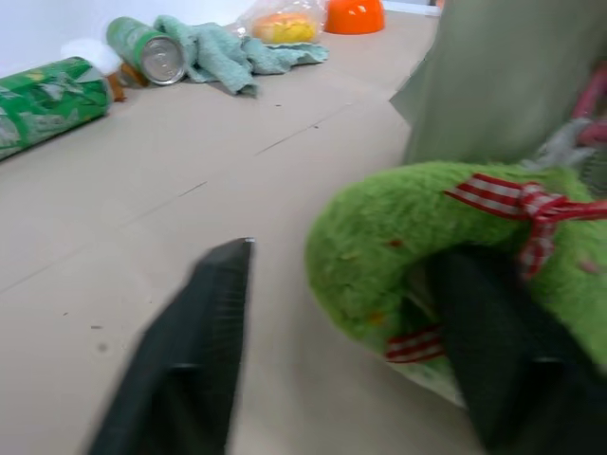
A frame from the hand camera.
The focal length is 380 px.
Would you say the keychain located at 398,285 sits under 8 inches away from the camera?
yes
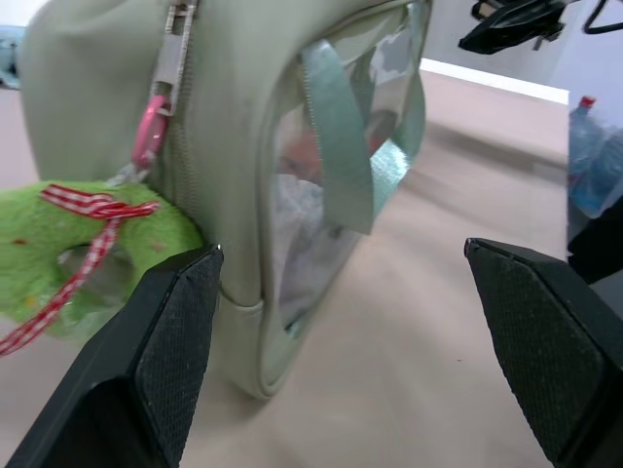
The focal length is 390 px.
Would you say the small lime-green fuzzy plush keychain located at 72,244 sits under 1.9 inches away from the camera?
no
